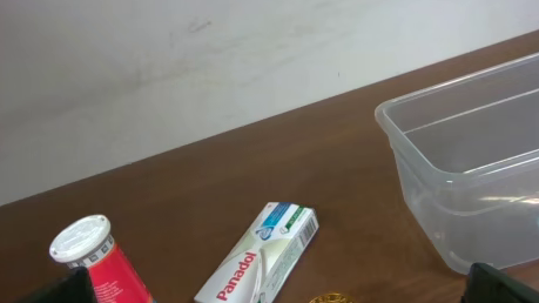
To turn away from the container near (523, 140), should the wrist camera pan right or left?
left

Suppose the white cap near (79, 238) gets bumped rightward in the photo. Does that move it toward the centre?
yes

